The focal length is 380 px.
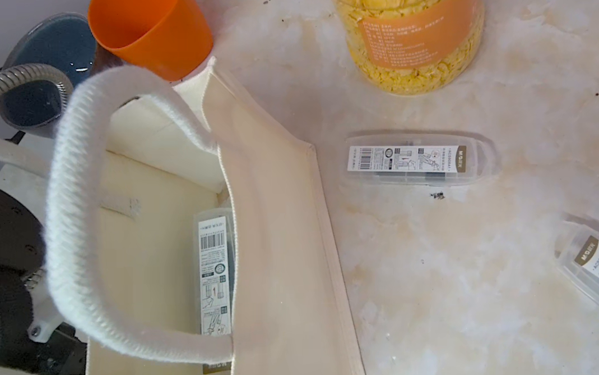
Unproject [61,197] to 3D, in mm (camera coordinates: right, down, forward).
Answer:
(-66, 4, 127)

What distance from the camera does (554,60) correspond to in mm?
331

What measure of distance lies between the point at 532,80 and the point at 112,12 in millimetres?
480

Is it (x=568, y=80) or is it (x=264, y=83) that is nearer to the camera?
(x=568, y=80)

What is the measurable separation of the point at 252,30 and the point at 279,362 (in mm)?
388

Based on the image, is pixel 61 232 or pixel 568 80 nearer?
pixel 61 232

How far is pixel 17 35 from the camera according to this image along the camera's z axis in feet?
2.054

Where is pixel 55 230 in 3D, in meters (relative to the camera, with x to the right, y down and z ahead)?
(-0.068, 0.012, 0.126)

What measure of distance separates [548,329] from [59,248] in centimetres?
31.3

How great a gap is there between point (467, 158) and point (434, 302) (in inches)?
4.92

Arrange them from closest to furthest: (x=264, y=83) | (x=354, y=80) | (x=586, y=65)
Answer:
(x=586, y=65), (x=354, y=80), (x=264, y=83)

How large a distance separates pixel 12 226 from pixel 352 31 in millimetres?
272

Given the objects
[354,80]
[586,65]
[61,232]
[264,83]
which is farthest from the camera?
[264,83]

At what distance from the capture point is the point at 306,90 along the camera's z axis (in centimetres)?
44.0

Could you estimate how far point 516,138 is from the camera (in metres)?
0.323

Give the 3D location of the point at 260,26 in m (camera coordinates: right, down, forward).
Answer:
(-0.040, -0.183, 0.500)

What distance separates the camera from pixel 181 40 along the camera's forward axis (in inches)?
18.70

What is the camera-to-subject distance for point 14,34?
623mm

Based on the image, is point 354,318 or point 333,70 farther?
point 333,70

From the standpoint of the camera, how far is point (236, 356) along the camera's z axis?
210 millimetres

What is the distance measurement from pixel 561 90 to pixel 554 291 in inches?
6.97

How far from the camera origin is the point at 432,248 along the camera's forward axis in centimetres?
32.4

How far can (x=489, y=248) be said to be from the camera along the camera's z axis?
0.302 metres
